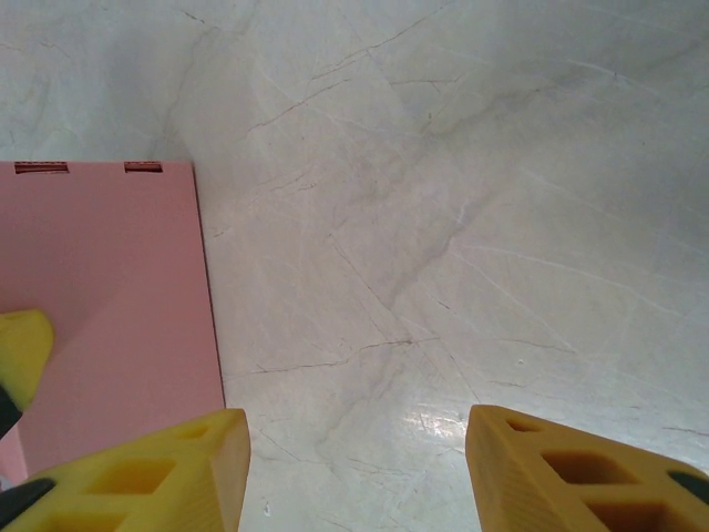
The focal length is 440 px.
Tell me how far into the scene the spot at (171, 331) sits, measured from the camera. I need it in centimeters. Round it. Around 24 centimeters
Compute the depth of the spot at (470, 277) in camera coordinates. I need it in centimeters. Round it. Around 16 centimeters
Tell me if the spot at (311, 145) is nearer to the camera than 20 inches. Yes
